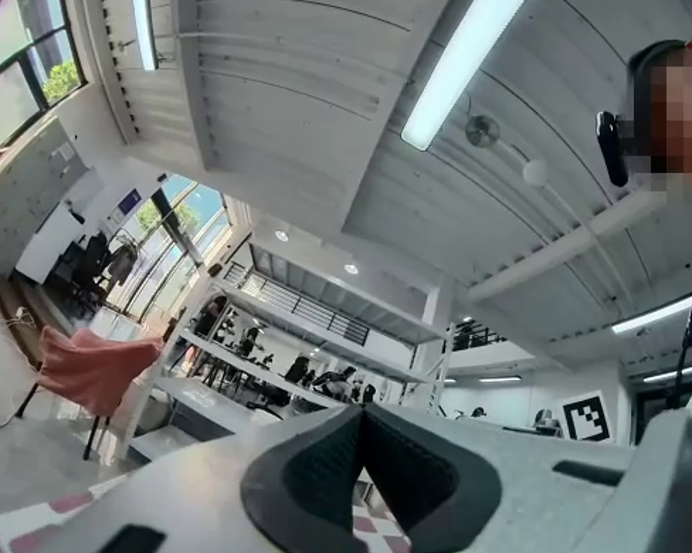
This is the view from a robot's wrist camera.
Let me know the depth of the spot at pixel x=203, y=265.
Answer: 6.59 metres.
Note to self: check how much farther the spot at pixel x=521, y=373 is from the camera than the spot at pixel x=499, y=255.
Answer: 1.92 metres.
How far does the spot at pixel x=521, y=379 lie from the point of view of this shot?
Answer: 3.87 metres.
The spot at pixel x=521, y=373 to the spot at pixel x=457, y=272, how far?
Answer: 3.98 metres.
How far does the camera sit from the spot at pixel x=447, y=401?
Answer: 5.60 metres.
What's the distance from my viewpoint to the spot at pixel x=457, y=272?
Answer: 2.58 metres.
Determine whether the spot at pixel x=550, y=338 is positioned at a distance of less than 6 metres from the camera.
Answer: Yes.
